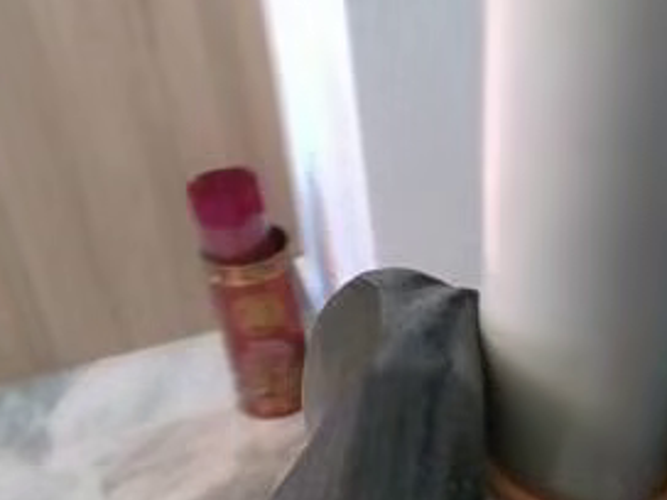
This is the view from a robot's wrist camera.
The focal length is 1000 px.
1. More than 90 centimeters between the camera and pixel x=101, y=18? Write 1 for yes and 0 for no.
1
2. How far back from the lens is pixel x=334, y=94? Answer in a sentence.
The camera is separated from pixel x=334, y=94 by 93.4 centimeters.
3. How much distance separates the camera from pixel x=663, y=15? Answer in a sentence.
The distance between the lens and pixel x=663, y=15 is 6.2 centimeters.
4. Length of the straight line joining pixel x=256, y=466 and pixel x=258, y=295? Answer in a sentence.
The real-world distance between pixel x=256, y=466 and pixel x=258, y=295 is approximately 20.6 centimeters.
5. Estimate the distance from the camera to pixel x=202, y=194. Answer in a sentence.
The camera depth at pixel x=202, y=194 is 116.0 centimeters.
